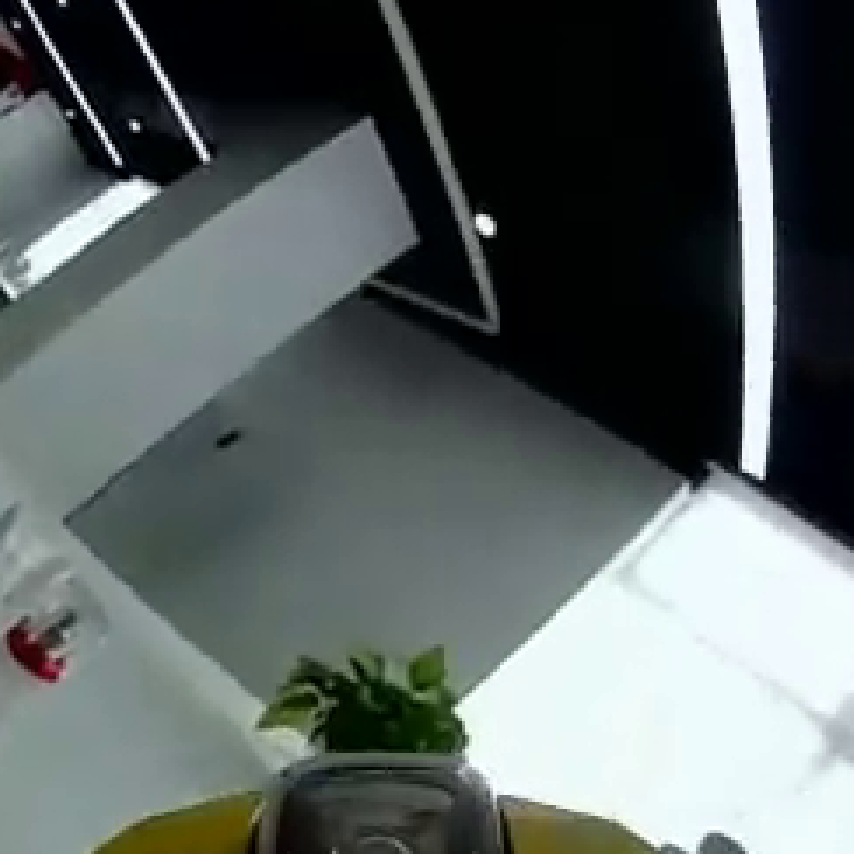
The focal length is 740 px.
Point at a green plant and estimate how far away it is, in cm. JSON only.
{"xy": [369, 698], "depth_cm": 118.8}
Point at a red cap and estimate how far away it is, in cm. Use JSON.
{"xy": [40, 649], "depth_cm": 36.6}
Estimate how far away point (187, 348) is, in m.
3.016
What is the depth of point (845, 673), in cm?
227.1
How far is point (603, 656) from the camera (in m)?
2.648
